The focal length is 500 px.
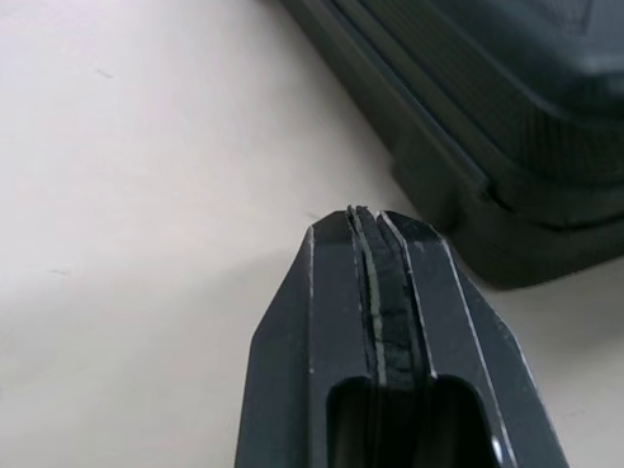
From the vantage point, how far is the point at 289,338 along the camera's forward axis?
61mm

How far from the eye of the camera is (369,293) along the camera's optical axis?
6.5 centimetres

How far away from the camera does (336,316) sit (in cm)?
6.1

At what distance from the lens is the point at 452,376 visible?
0.055 metres

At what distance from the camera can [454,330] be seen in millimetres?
59

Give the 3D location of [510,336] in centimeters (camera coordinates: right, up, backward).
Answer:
(2.4, -1.3, -5.9)

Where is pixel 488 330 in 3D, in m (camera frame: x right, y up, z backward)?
(0.022, -0.012, -0.060)

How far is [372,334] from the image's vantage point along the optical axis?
6.0 centimetres

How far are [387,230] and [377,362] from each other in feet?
0.083

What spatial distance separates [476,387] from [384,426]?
1.2 centimetres

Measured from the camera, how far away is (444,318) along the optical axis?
6.0 centimetres

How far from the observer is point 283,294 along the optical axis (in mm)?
67

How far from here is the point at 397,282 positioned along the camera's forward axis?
2.58 inches

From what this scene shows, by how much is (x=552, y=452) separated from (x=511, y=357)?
1.1 centimetres

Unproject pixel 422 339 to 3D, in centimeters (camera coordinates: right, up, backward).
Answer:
(1.3, -1.3, -5.9)
